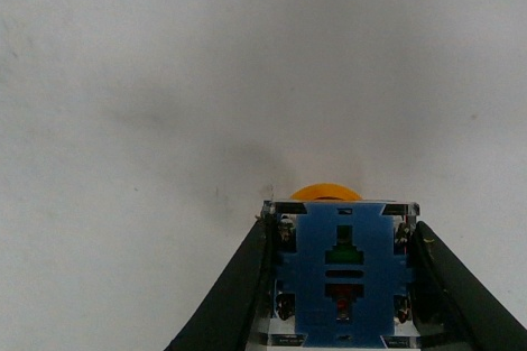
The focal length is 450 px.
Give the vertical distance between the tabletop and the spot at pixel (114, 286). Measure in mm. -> It's 0 millimetres up.
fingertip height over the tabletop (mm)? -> The tips are 95 millimetres up.
